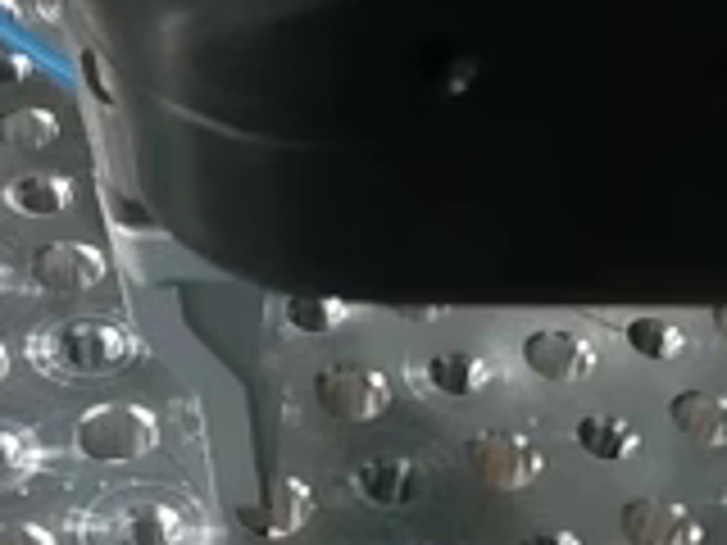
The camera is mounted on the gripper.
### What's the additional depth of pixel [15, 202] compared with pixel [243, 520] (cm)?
3.4

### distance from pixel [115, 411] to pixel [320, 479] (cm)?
2.5

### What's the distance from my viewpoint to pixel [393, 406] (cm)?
16.6

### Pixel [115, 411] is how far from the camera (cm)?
16.1

